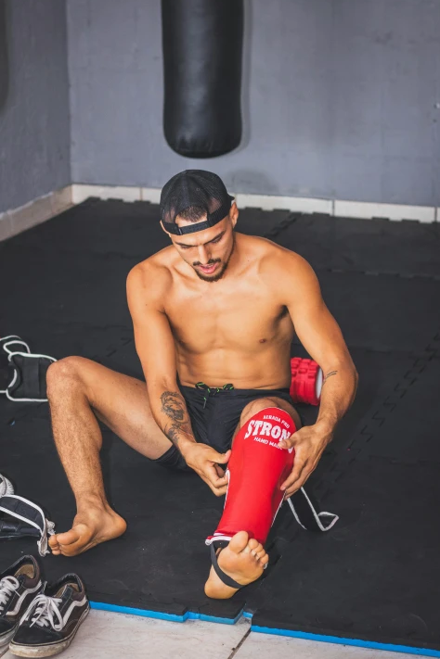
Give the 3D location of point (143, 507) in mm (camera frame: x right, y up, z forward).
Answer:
(-246, -572, 3357)

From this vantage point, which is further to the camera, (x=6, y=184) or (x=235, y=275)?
(x=6, y=184)

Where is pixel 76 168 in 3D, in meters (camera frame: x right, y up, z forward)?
(-1.04, 1.17, 7.58)

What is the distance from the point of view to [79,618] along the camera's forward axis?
2.74 metres

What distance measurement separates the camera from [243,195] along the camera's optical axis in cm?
727

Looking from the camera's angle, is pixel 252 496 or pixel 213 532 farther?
pixel 213 532

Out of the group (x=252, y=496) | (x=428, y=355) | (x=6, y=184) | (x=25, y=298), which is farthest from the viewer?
(x=6, y=184)

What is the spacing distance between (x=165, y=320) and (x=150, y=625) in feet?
3.11

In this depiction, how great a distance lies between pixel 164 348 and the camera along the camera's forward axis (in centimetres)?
321

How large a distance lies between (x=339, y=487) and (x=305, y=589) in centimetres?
65

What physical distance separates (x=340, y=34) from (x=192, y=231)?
13.8ft

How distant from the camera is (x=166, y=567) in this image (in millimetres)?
2999

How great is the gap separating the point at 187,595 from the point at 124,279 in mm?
3204

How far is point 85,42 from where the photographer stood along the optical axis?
7.30 meters

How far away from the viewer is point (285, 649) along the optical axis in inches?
104

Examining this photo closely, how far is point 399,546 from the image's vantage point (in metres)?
3.11

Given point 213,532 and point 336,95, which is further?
point 336,95

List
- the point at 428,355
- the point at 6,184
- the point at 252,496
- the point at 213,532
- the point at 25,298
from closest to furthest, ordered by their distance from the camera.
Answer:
the point at 252,496, the point at 213,532, the point at 428,355, the point at 25,298, the point at 6,184

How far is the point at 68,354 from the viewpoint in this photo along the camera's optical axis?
4.71 metres

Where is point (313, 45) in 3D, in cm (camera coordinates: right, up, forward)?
(61, 185, 682)

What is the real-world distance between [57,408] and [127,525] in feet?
1.41

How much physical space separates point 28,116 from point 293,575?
4.71 meters

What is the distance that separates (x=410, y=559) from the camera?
9.99 feet
